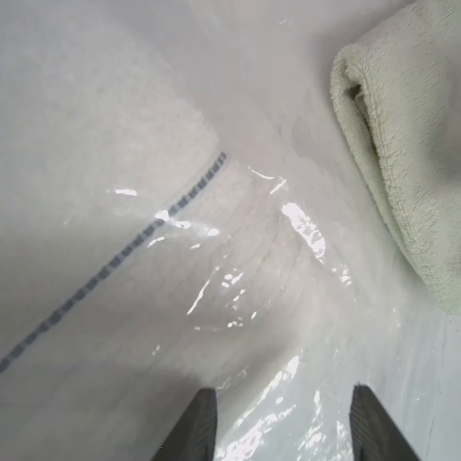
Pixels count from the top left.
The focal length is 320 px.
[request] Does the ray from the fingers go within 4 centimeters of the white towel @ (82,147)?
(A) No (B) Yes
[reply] A
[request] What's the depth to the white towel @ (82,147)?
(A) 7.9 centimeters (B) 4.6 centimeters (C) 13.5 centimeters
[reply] A
